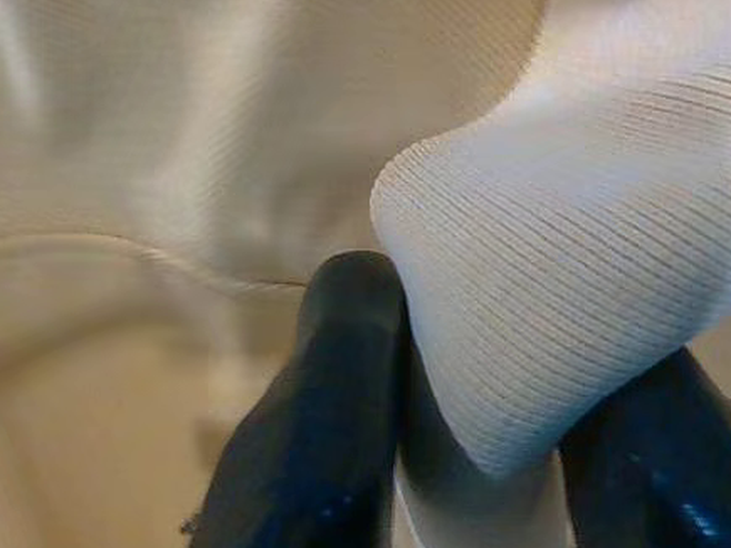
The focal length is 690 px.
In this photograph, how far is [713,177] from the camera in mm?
58

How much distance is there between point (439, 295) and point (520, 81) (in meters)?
0.032

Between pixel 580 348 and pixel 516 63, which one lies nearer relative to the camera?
pixel 580 348

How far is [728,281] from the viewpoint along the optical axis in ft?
0.208

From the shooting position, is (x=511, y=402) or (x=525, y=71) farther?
(x=525, y=71)

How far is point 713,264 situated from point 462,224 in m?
0.025

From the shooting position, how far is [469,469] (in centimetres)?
6.8

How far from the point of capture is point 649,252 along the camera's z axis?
0.233 feet

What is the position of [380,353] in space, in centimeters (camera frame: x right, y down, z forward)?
(0.2, 0.8, 6.6)

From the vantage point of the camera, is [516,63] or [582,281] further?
[516,63]

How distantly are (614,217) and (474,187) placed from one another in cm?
1.4

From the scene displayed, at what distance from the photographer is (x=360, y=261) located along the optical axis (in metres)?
0.073

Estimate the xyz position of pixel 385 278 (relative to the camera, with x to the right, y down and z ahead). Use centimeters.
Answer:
(0.2, 0.0, 7.1)

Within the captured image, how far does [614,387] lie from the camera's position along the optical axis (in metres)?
0.060

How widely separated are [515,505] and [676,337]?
2.8cm

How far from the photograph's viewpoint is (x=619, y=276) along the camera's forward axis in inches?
2.40

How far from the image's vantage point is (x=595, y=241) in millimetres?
70

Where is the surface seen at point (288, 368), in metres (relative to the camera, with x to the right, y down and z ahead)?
(-0.007, 0.009, 0.065)

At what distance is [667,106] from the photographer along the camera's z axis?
0.064 meters

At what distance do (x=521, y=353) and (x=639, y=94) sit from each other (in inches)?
1.19
